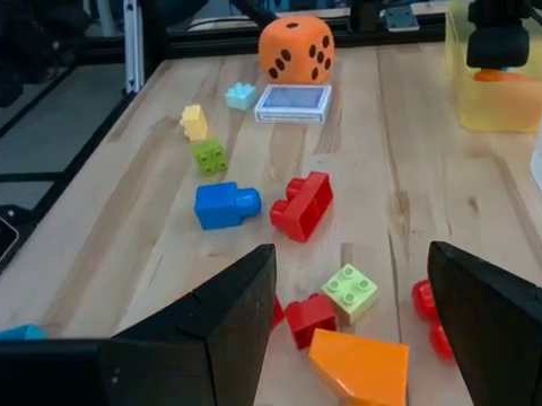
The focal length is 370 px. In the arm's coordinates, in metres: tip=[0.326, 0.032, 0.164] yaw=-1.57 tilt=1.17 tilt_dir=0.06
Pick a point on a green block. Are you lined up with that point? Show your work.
Green block: pixel (349, 285)
Going straight down, the gripper lands: below the image
Error right in the image ≈ -0.013 m
Error up in the image ≈ 0.092 m
Image right, in the arm's axes = (cos(yaw), sin(yaw)) = (cos(-1.57), sin(-1.57)) = (0.001, -1.000)
Image up, in the arm's axes = (-sin(yaw), cos(yaw)) = (1.000, 0.001)
Move = error right × image right + error up × image up = -0.013 × (0.001, -1.000) + 0.092 × (1.000, 0.001) = (0.092, 0.013) m
Target = tip + move = (0.326, 0.032) + (0.092, 0.013) = (0.418, 0.045) m
Distance to move = √(0.092² + 0.013²) = 0.093 m
Lined up (within 0.02 m)? 0.093 ≥ 0.02, so no
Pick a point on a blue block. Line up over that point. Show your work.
Blue block: pixel (226, 204)
Going straight down, the gripper lands: below the image
Error right in the image ≈ -0.122 m
Error up in the image ≈ 0.175 m
Image right, in the arm's axes = (cos(yaw), sin(yaw)) = (cos(-1.57), sin(-1.57)) = (0.001, -1.000)
Image up, in the arm's axes = (-sin(yaw), cos(yaw)) = (1.000, 0.001)
Move = error right × image right + error up × image up = -0.122 × (0.001, -1.000) + 0.175 × (1.000, 0.001) = (0.175, 0.122) m
Target = tip + move = (0.326, 0.032) + (0.175, 0.122) = (0.501, 0.154) m
Distance to move = √(0.175² + 0.122²) = 0.213 m
Lined up before moving (within 0.02 m)? 0.213 ≥ 0.02, so no
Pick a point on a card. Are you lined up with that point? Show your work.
Card: pixel (294, 103)
Going straight down, the gripper lands: below the image
Error right in the image ≈ -0.073 m
Error up in the image ≈ 0.369 m
Image right, in the arm's axes = (cos(yaw), sin(yaw)) = (cos(-1.57), sin(-1.57)) = (0.001, -1.000)
Image up, in the arm's axes = (-sin(yaw), cos(yaw)) = (1.000, 0.001)
Move = error right × image right + error up × image up = -0.073 × (0.001, -1.000) + 0.369 × (1.000, 0.001) = (0.369, 0.073) m
Target = tip + move = (0.326, 0.032) + (0.369, 0.073) = (0.695, 0.105) m
Distance to move = √(0.369² + 0.073²) = 0.376 m
Lined up (within 0.02 m)? 0.376 ≥ 0.02, so no
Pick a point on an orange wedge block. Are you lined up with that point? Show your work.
Orange wedge block: pixel (359, 367)
Going straight down, the gripper lands: below the image
Error right in the image ≈ -0.008 m
Error up in the image ≈ 0.026 m
Image right, in the arm's axes = (cos(yaw), sin(yaw)) = (cos(-1.57), sin(-1.57)) = (0.001, -1.000)
Image up, in the arm's axes = (-sin(yaw), cos(yaw)) = (1.000, 0.001)
Move = error right × image right + error up × image up = -0.008 × (0.001, -1.000) + 0.026 × (1.000, 0.001) = (0.026, 0.008) m
Target = tip + move = (0.326, 0.032) + (0.026, 0.008) = (0.352, 0.040) m
Distance to move = √(0.026² + 0.008²) = 0.027 m
Lined up (within 0.02 m)? 0.027 ≥ 0.02, so no
